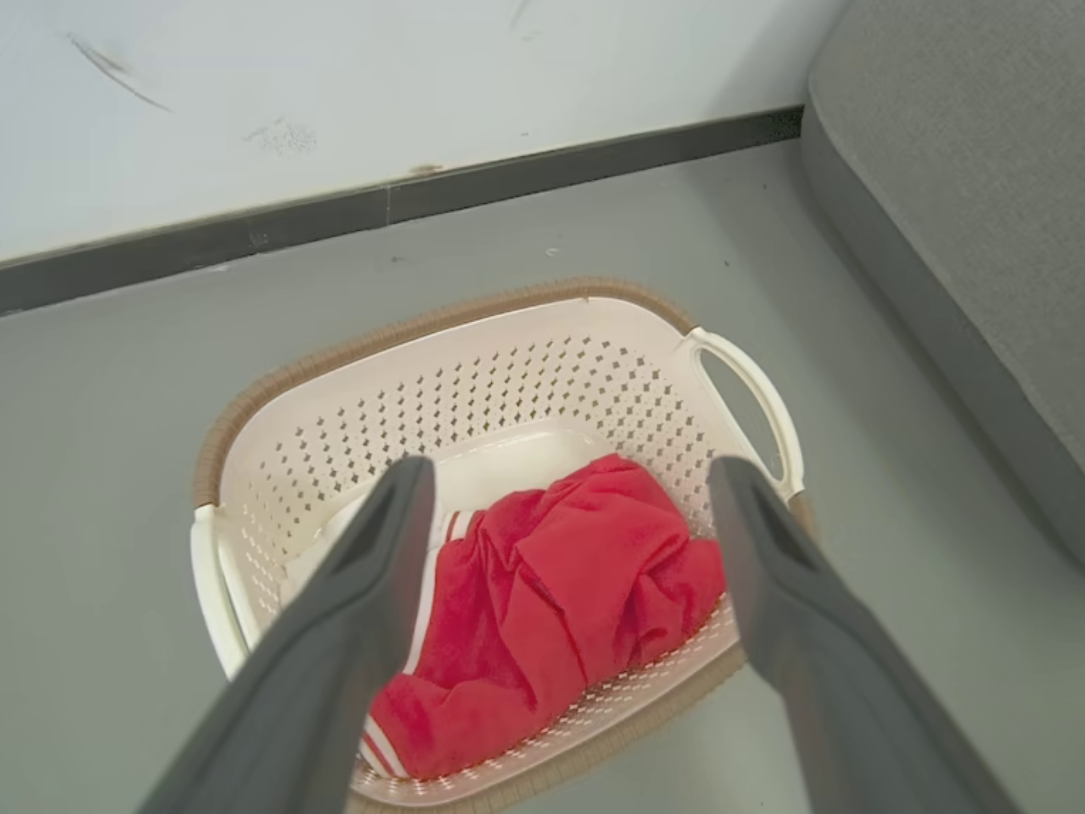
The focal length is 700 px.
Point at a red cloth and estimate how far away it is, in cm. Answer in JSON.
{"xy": [579, 580], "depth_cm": 38.2}
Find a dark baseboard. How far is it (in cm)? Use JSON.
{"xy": [151, 251], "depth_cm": 46.5}
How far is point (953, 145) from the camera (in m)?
0.489
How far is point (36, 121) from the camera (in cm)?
35.4
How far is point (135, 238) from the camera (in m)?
0.452
